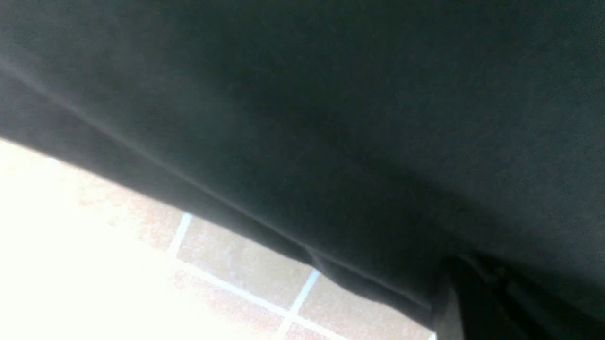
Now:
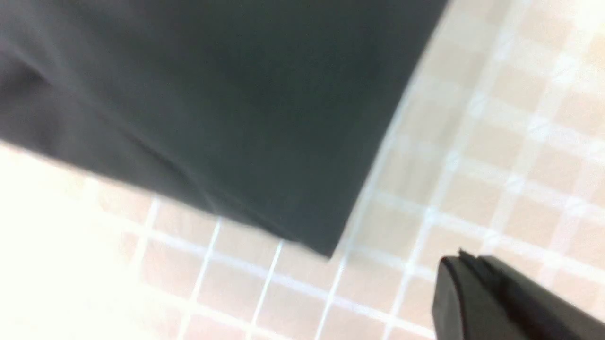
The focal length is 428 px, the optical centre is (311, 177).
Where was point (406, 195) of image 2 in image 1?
out of view
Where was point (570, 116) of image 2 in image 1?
out of view
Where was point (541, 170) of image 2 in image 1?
out of view
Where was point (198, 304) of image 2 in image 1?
out of view
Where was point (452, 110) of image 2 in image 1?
out of view
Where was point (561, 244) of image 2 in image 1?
out of view
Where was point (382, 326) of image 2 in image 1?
out of view
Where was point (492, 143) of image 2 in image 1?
out of view
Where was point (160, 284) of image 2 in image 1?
out of view
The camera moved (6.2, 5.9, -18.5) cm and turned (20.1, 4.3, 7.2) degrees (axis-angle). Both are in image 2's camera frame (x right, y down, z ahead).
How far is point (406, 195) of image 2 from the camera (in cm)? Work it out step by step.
Same point in image 1: out of view, so can't triangulate
Depth by eye ≈ 29.9 cm
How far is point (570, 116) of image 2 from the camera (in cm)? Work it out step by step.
Same point in image 1: out of view, so can't triangulate
Depth by eye ≈ 28.7 cm
